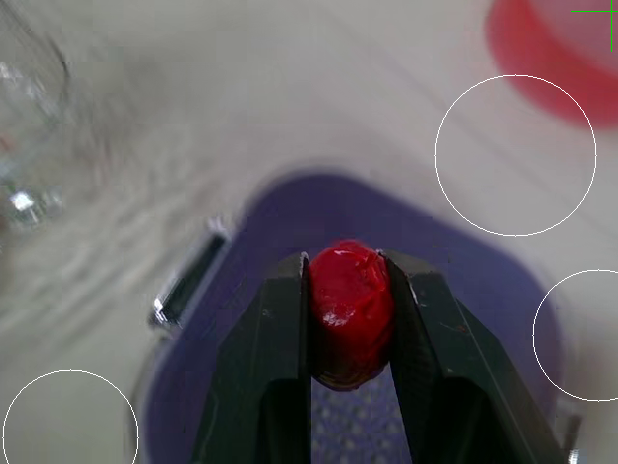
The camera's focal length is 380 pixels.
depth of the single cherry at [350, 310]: 74 mm.
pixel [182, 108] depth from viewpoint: 254 mm.
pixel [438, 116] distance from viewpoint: 285 mm.
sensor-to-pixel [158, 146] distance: 242 mm.
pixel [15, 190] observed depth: 225 mm.
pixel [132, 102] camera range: 249 mm.
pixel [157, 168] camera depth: 237 mm.
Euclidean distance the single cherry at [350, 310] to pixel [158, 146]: 209 mm.
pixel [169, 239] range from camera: 225 mm.
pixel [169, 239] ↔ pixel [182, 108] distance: 91 mm.
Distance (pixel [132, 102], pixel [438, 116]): 217 mm.
